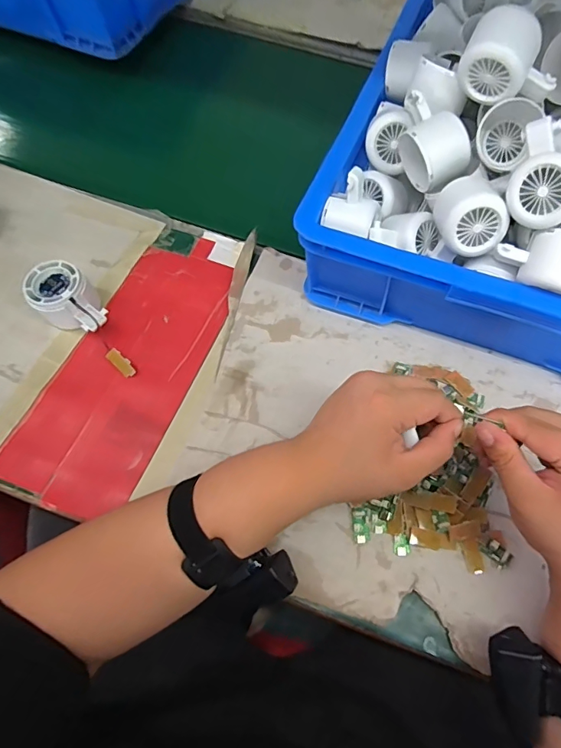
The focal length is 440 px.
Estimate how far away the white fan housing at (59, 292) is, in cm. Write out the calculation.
Edges: (34, 267), (97, 330)
Real size ≈ 9.4 cm
Size in the image = √((97 - 34)² + (330 - 267)²) = 89 px
Depth = focal length × real size / size in the image = 440 × 9.4 / 89 = 46.5 cm
